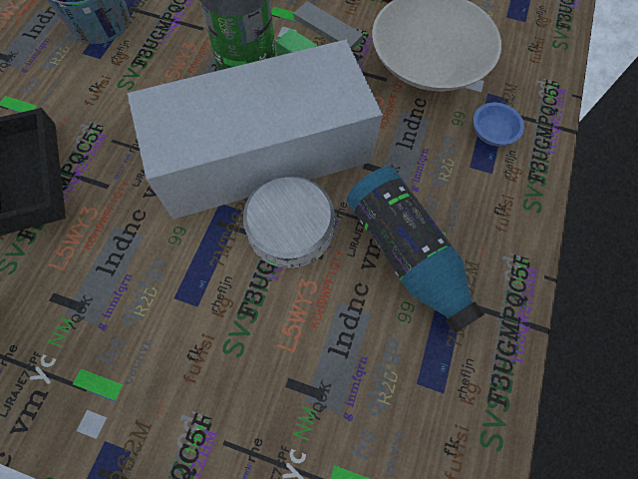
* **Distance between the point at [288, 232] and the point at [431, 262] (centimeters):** 12.8
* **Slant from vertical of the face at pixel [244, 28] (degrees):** 0
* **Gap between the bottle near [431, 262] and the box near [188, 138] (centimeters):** 3.5
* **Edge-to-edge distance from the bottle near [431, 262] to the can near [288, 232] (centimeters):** 1.5
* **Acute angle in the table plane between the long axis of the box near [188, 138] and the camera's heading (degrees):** 69
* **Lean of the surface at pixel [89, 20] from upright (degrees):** 3
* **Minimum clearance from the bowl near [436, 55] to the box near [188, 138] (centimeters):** 4.0
